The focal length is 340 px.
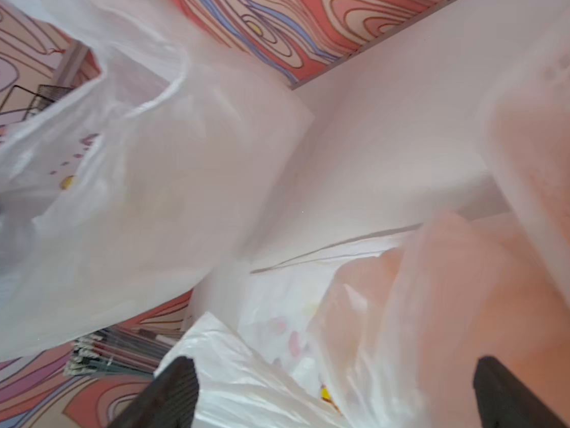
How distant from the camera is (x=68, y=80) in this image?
733 millimetres

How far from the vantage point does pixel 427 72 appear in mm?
406

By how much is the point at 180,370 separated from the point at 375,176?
368 mm

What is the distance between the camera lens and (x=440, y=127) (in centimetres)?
35.9

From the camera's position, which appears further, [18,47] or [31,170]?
[18,47]

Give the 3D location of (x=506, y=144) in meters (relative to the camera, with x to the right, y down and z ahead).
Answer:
(0.139, -0.040, 0.193)

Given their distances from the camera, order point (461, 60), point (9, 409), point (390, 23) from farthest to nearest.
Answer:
point (9, 409) → point (390, 23) → point (461, 60)

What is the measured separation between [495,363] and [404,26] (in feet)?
1.800

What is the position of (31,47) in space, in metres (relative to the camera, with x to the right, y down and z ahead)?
(-0.492, -0.311, 0.726)

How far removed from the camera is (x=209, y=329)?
224 mm

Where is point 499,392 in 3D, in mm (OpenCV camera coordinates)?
(53, 41, 82)

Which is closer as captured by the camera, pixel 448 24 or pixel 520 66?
pixel 520 66

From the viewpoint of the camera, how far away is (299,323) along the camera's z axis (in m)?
0.461

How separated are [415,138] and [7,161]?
37.5 cm

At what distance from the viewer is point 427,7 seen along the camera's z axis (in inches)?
18.33

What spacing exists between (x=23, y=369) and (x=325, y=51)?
2.539 ft

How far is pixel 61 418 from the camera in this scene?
742 mm

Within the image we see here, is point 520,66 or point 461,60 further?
point 461,60

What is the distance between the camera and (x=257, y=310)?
561mm

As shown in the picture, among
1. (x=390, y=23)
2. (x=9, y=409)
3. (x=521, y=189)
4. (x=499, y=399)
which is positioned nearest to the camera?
(x=499, y=399)

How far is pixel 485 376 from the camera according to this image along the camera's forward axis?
0.291 ft

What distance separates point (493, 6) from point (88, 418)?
94.8 centimetres

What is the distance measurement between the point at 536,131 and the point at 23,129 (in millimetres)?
366
